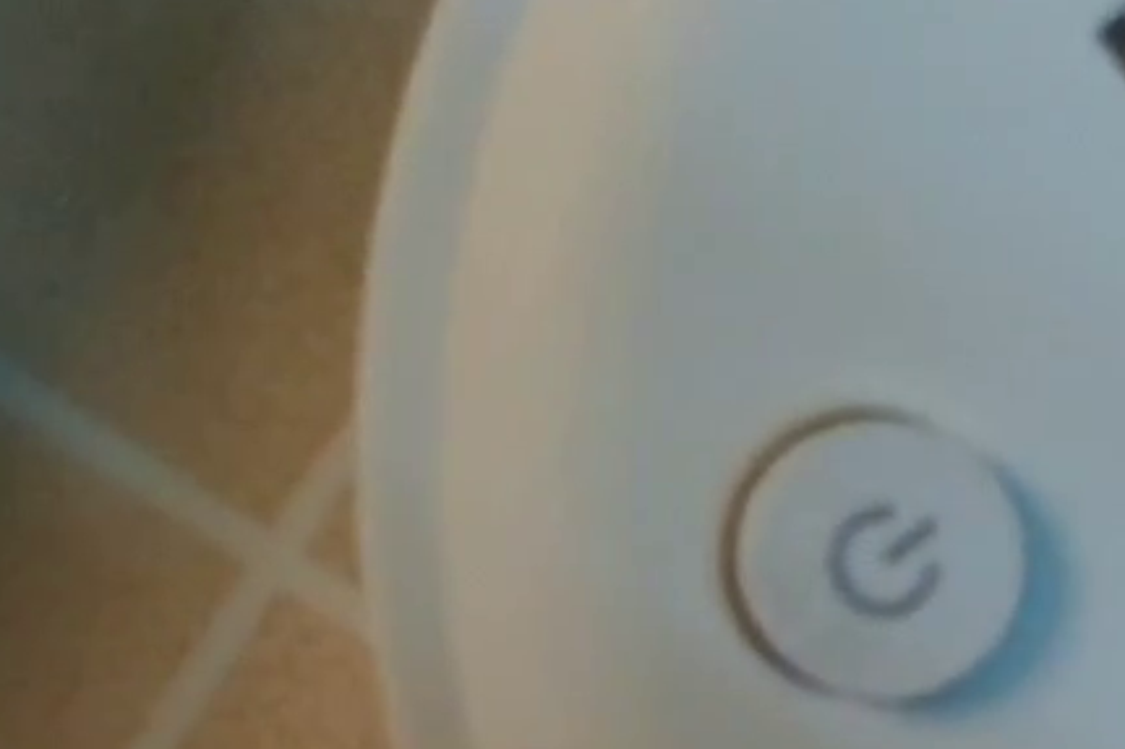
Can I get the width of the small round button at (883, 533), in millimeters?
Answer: 15 millimeters.
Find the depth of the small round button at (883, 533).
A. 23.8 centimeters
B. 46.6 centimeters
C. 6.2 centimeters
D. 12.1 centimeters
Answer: D. 12.1 centimeters
